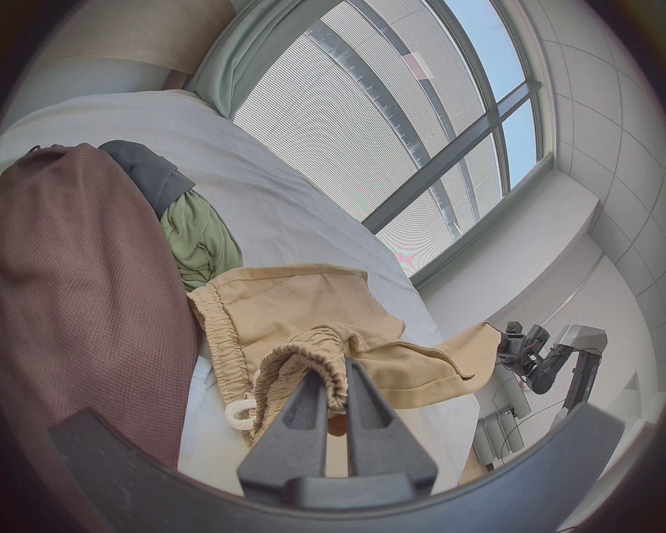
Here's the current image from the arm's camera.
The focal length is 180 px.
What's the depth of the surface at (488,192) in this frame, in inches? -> ~60.0 inches
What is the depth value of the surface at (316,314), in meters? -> ~0.280 meters
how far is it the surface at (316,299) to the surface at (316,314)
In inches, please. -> ~1.3 inches
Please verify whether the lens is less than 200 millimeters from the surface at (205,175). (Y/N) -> N
